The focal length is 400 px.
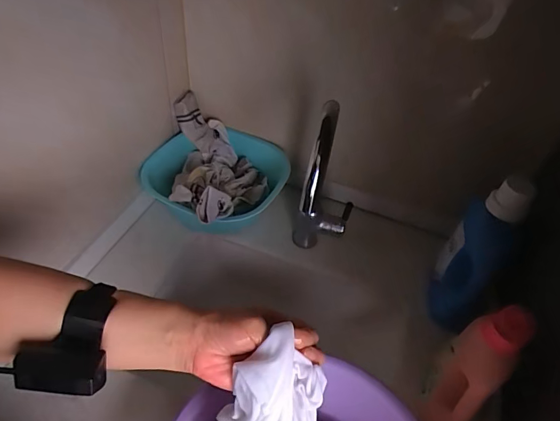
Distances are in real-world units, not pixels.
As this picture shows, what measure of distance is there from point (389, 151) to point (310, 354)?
102.3cm

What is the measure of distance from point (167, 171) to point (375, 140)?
0.73 metres

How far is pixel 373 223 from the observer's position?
0.86m

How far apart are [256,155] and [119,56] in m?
0.34

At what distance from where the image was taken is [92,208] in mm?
697

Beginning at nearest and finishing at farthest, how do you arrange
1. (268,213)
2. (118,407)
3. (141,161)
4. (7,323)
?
(7,323) < (118,407) < (141,161) < (268,213)

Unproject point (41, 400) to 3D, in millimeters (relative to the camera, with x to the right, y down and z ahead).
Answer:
(-325, 259, 538)

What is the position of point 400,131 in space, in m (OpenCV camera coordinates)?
(0.384, -0.253, 1.261)

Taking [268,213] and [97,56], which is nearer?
[97,56]

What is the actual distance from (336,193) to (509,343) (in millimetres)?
494

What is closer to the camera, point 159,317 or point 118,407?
point 159,317

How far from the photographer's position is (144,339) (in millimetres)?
365

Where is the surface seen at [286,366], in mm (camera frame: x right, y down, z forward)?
(6, 141, 357)

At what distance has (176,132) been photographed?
2.731 ft

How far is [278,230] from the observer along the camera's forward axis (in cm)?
88.5

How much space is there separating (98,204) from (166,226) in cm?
14.6

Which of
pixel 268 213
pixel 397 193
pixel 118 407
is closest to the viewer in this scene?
pixel 118 407

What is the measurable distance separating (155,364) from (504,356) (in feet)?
1.30

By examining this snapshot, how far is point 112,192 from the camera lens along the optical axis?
0.73 meters

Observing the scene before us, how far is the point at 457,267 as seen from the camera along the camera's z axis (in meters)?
0.67

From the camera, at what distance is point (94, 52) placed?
22.63 inches

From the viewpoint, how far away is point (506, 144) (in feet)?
3.72
